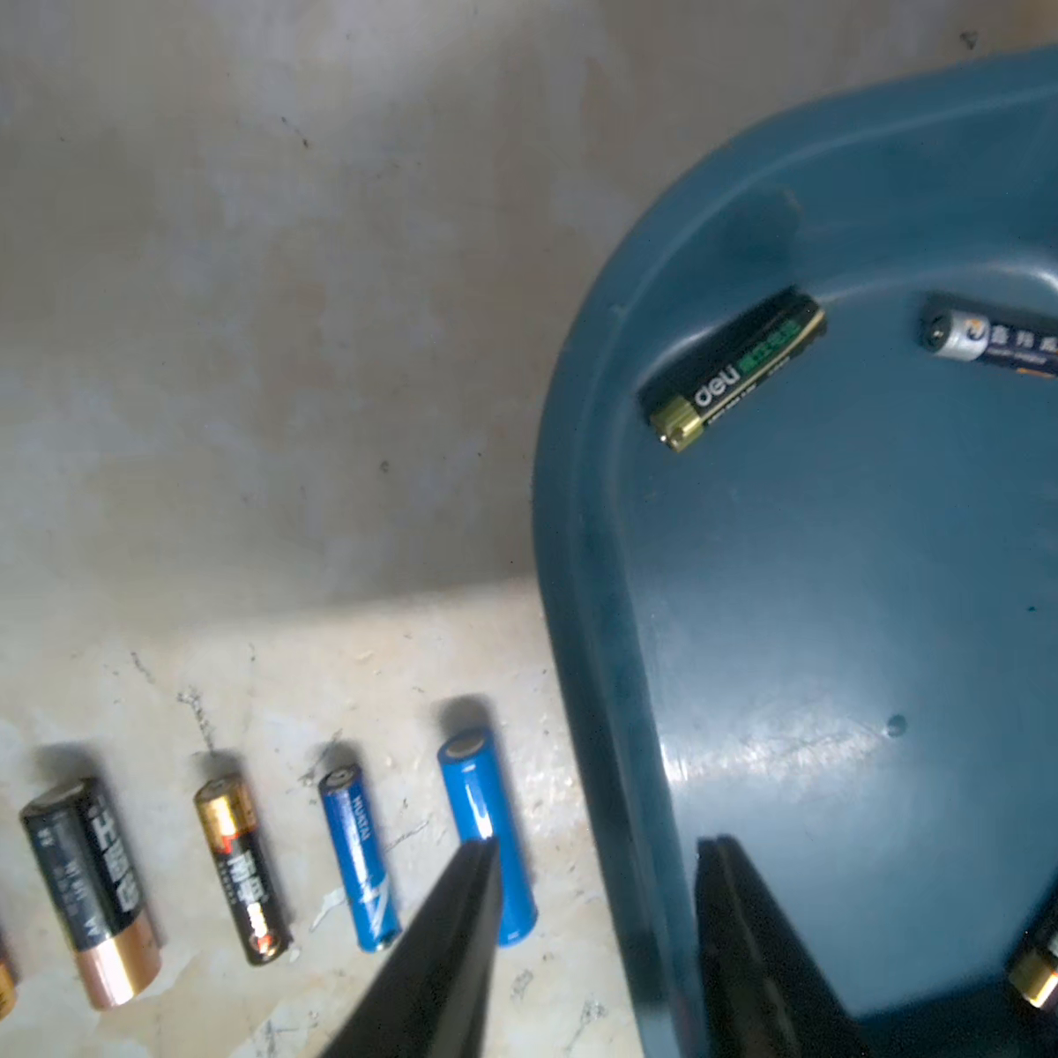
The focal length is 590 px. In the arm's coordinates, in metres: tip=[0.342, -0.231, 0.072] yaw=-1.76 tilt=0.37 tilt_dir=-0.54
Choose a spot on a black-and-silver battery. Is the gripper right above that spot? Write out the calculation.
Black-and-silver battery: pixel (961, 336)
Spot straight below the gripper: (616, 865)
Error right in the image ≈ 0.085 m
Error up in the image ≈ 0.087 m
Image right, in the arm's axes = (cos(yaw), sin(yaw)) = (cos(-1.76), sin(-1.76)) = (-0.188, -0.982)
Image up, in the arm's axes = (-sin(yaw), cos(yaw)) = (0.982, -0.188)
Move = error right * image right + error up * image up = 0.085 * (-0.188, -0.982) + 0.087 * (0.982, -0.188) = (0.069, -0.100) m
Target = tip + move = (0.342, -0.231) + (0.069, -0.100) = (0.411, -0.331) m
Distance to move = sqrt(0.069^2 + (-0.100)^2) = 0.121 m
Lined up (within 0.02 m)? 0.121 >= 0.02, so no
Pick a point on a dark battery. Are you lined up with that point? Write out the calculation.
Dark battery: pixel (79, 846)
Spot straight below the gripper: (616, 865)
Error right in the image ≈ -0.113 m
Error up in the image ≈ -0.018 m (measured in the arm's xy plane; from this camera angle, the point appears above the landing spot)
Image right, in the arm's axes = (cos(yaw), sin(yaw)) = (cos(-1.76), sin(-1.76)) = (-0.188, -0.982)
Image up, in the arm's axes = (-sin(yaw), cos(yaw)) = (0.982, -0.188)
Move = error right * image right + error up * image up = -0.113 * (-0.188, -0.982) + (-0.018) * (0.982, -0.188) = (0.004, 0.114) m
Target = tip + move = (0.342, -0.231) + (0.004, 0.114) = (0.346, -0.117) m
Distance to move = sqrt(0.004^2 + 0.114^2) = 0.114 m
Lined up (within 0.02 m)? 0.114 >= 0.02, so no
